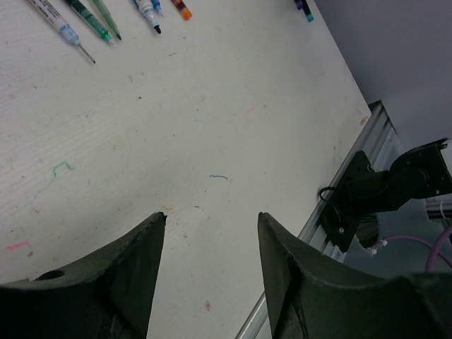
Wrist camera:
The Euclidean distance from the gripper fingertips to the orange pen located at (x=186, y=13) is 270 millimetres.
